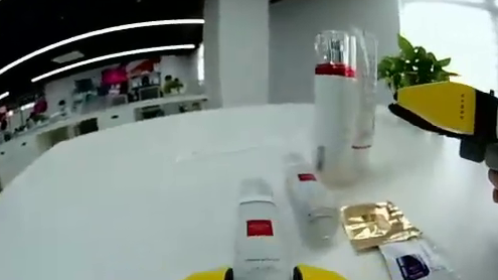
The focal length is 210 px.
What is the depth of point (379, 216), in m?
0.173
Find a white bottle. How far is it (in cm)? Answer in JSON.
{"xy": [261, 268], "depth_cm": 9.7}
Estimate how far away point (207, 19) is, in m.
2.487
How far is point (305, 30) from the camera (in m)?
2.750
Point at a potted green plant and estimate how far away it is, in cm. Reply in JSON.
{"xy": [415, 66], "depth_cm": 59.6}
